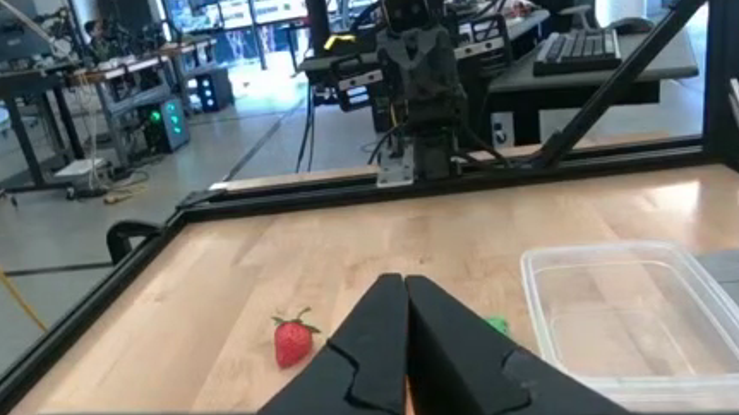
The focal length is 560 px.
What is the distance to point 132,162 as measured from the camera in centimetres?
441.1

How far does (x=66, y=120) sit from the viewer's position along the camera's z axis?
165.13 inches

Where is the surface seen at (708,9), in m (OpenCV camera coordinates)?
(0.398, -0.232, 0.654)

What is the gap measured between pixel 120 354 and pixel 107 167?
4081 millimetres

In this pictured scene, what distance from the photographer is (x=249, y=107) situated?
17.225ft

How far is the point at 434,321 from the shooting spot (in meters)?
0.084

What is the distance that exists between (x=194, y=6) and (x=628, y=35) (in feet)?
14.451

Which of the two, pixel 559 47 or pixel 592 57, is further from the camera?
pixel 559 47

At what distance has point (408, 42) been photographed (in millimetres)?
615

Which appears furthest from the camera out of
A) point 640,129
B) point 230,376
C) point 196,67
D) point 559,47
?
point 196,67

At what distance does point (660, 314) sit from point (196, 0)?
16.854 feet

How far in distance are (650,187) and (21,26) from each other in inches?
169.31

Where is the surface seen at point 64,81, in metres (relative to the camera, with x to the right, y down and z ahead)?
(-2.155, -0.889, 3.844)

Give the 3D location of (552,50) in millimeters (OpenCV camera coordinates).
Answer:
(375, -322, 1144)

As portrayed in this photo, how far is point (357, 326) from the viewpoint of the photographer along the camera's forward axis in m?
0.081

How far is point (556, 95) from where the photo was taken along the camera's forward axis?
3.336 ft

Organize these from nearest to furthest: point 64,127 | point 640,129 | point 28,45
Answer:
point 640,129
point 28,45
point 64,127

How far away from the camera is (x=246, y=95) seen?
514.1cm

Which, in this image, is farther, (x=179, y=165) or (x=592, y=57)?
(x=179, y=165)

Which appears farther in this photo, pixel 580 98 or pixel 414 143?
pixel 580 98

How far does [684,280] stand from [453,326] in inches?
16.45

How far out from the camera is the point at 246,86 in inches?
201.28
